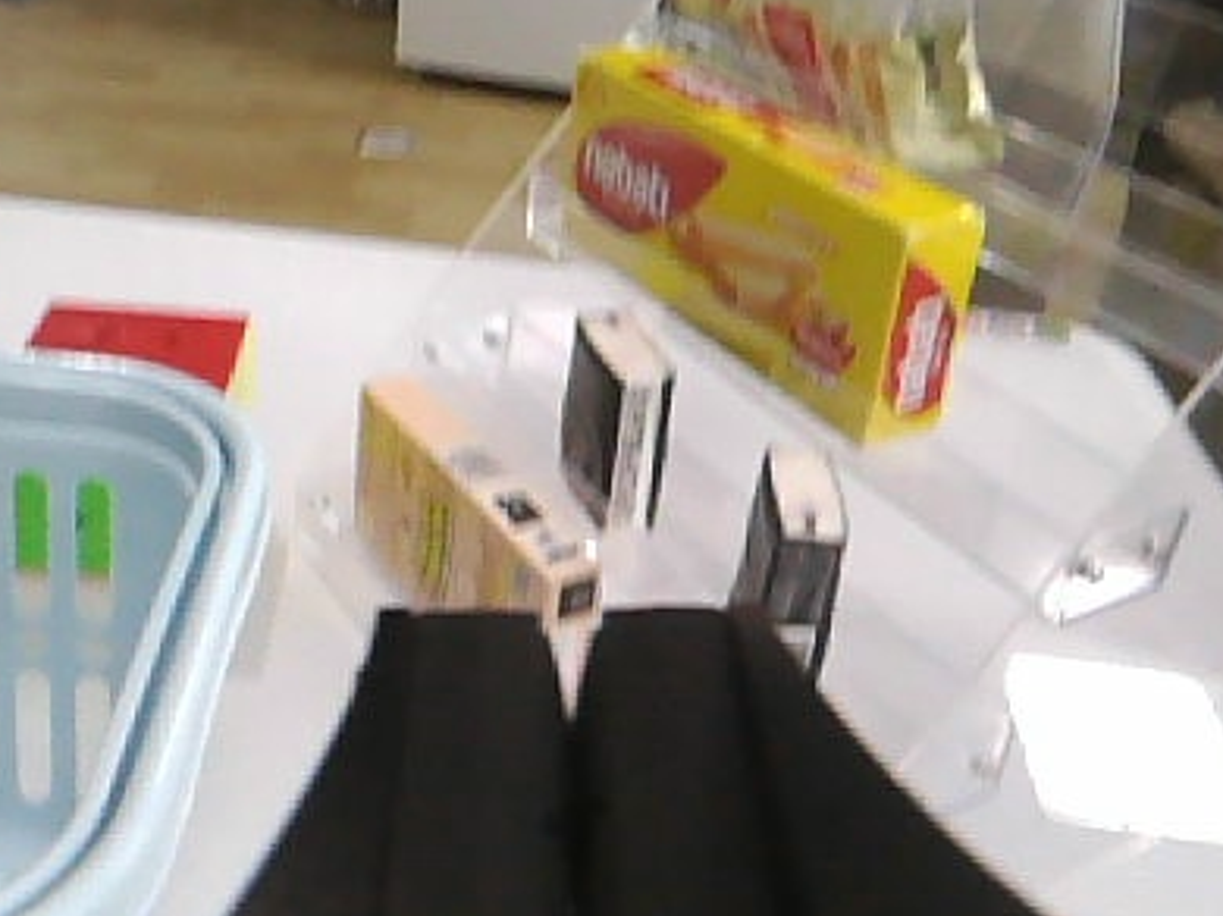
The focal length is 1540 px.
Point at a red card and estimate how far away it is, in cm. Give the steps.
Position in the image: (208, 343)
Edge pixels: (29, 338), (248, 355)
Apparent size = √((248 - 29)² + (355 - 338)²) = 220 px
Physical size ≈ 9.0 cm
Distance = focal length × physical size / apparent size = 1540 × 9.0 / 220 = 63.0 cm
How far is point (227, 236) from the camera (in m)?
0.960
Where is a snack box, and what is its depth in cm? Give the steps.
Position in the image: (807, 249)
Edge pixels: (713, 335), (817, 127)
Apparent size = √((817 - 713)² + (335 - 127)²) = 233 px
Physical size ≈ 8.8 cm
Distance = focal length × physical size / apparent size = 1540 × 8.8 / 233 = 58.2 cm
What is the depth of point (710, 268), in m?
0.585
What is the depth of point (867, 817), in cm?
8.7
